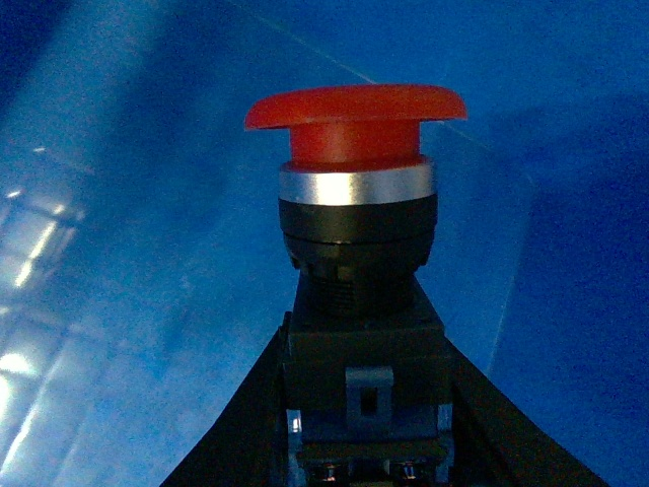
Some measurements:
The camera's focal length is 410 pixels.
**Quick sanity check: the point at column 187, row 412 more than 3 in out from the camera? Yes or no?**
yes

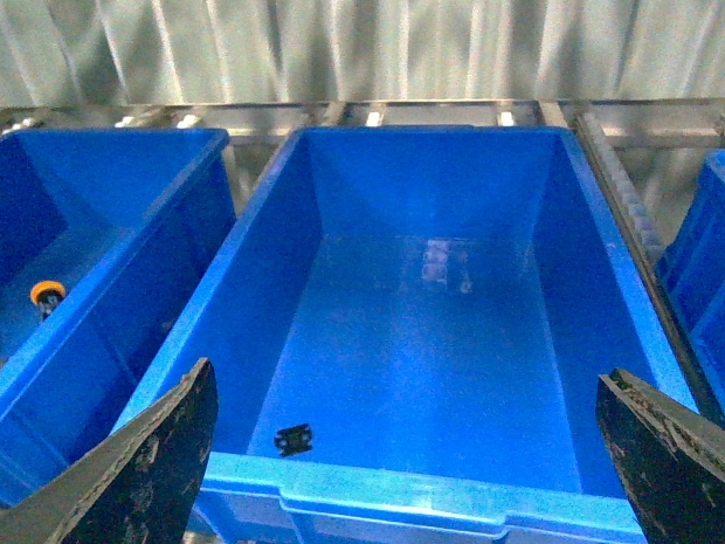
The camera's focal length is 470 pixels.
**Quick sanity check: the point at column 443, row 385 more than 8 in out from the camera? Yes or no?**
yes

